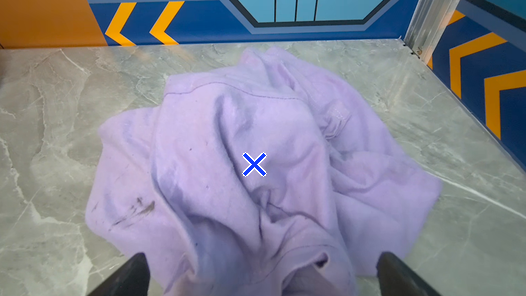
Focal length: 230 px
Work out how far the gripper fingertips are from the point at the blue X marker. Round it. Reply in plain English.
Something like 0.06 m.
